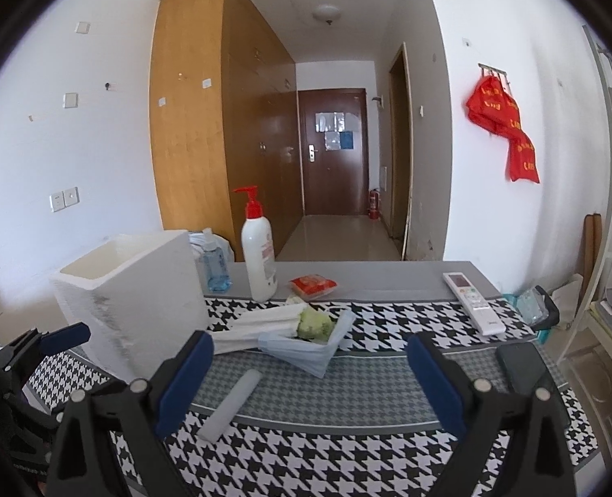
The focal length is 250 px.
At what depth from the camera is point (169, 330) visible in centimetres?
27.5

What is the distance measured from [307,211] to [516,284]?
320.1 cm

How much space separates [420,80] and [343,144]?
2253 mm

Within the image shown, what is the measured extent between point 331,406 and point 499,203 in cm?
145.0

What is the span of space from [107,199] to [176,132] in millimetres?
609

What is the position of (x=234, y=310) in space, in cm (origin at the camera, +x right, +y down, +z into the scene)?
(-12.5, 10.7, 41.4)

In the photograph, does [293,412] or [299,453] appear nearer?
[299,453]

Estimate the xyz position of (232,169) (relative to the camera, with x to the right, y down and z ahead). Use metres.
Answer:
(-0.462, -0.505, 1.471)

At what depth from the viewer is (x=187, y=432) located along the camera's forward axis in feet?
0.62

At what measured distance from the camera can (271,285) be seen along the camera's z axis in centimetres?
43.7

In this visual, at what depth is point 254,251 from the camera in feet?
1.30

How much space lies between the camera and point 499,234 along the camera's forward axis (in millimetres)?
1152

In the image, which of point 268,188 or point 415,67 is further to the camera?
point 268,188

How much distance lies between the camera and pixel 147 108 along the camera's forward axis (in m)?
1.25

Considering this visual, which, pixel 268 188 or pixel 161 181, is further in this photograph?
pixel 268 188

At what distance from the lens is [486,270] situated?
124.6 centimetres

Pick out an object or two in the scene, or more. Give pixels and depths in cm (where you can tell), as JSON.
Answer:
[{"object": "white foam box", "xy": [135, 296], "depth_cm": 22.2}, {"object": "red packet", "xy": [313, 286], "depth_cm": 42.8}, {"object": "dark phone", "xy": [524, 371]}, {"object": "blue bottle", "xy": [214, 268], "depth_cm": 45.8}, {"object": "white remote", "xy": [473, 302], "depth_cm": 34.3}, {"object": "pale foam strip", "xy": [231, 403], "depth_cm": 22.5}]

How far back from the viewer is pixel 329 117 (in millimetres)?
3407
